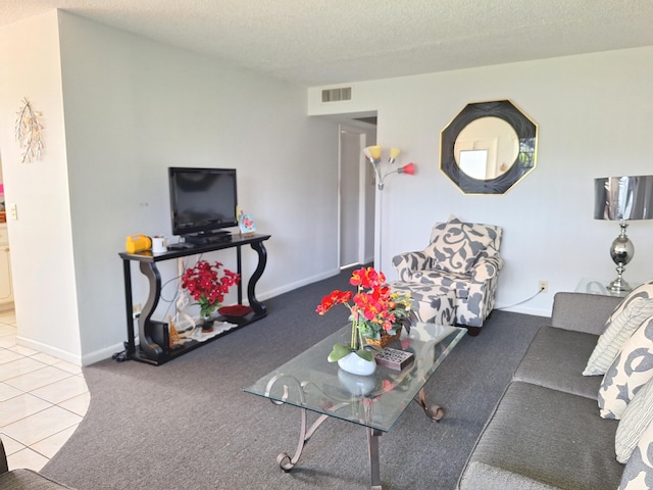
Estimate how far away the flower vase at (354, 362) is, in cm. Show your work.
Endpoints: (337, 360), (375, 371)
Real size ~ 17.1 cm
Apparent size = sqrt((375 - 337)**2 + (371 - 360)**2) = 40 px
Focal length ~ 450 px
Depth = focal length * real size / apparent size = 450 * 17.1 / 40 = 192.4 cm
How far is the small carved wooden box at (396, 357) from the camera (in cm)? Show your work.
Endpoints: (375, 351), (413, 359)
Real size ~ 18.5 cm
Apparent size = sqrt((413 - 375)**2 + (359 - 351)**2) = 39 px
Depth = focal length * real size / apparent size = 450 * 18.5 / 39 = 213.5 cm
